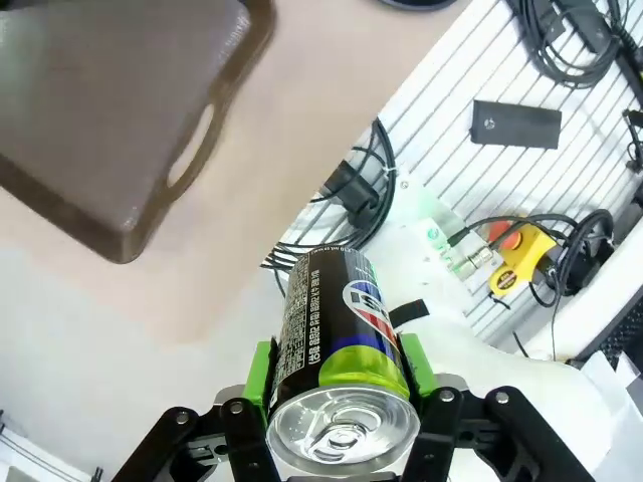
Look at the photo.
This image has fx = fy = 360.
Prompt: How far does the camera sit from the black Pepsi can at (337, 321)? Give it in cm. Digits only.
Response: 12.8

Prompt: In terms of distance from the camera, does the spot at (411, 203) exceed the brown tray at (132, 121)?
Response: Yes

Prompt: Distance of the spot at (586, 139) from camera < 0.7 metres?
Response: Yes

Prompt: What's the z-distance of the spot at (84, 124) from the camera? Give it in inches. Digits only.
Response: 10.8

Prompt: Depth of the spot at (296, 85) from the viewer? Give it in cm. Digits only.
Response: 28.0

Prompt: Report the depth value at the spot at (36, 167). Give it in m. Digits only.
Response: 0.286

